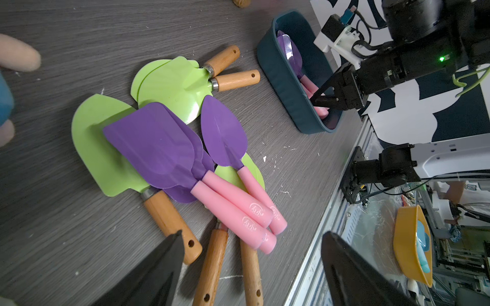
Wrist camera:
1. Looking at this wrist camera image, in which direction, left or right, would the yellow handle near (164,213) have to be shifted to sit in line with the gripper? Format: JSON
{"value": "right"}
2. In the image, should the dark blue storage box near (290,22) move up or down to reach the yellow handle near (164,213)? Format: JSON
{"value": "down"}
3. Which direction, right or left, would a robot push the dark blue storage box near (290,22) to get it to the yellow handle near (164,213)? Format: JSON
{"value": "left"}
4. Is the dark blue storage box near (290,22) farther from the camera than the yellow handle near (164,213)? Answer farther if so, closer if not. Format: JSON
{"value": "farther"}
